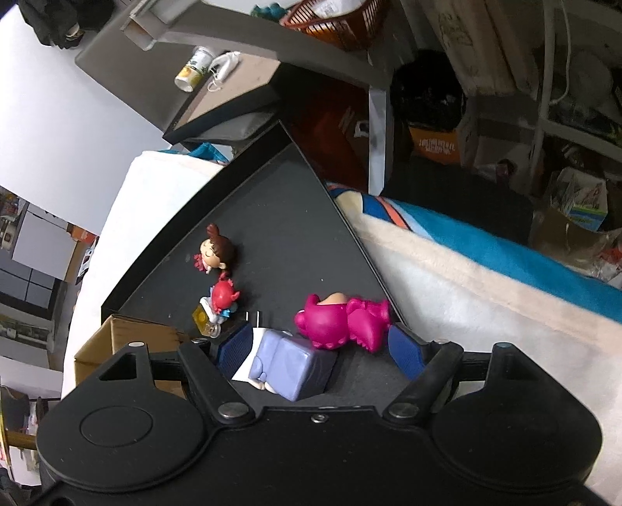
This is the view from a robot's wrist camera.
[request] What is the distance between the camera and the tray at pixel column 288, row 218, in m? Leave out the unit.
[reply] 0.265
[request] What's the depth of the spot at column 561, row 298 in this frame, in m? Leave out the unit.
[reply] 0.135
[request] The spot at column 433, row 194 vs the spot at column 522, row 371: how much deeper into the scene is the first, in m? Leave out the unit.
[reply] 0.413
